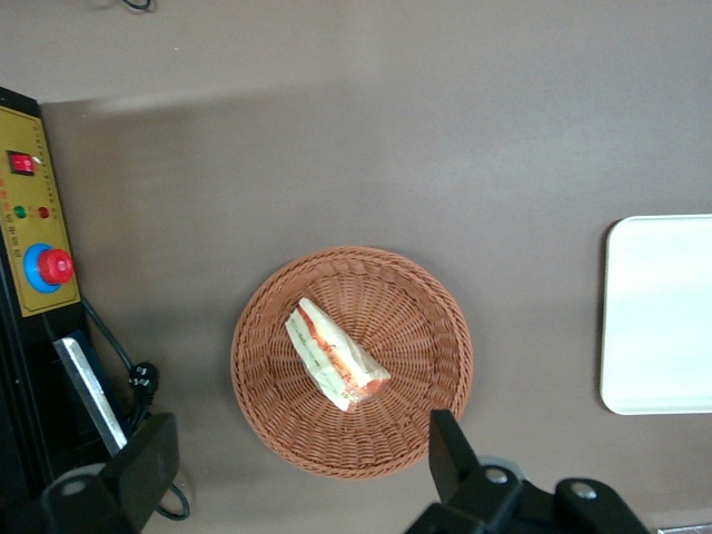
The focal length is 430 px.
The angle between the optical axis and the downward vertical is 7°.
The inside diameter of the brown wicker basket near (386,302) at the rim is 11 inches.
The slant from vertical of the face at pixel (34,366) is 3°.
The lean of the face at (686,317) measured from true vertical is 89°.
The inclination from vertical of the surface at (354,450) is 37°.
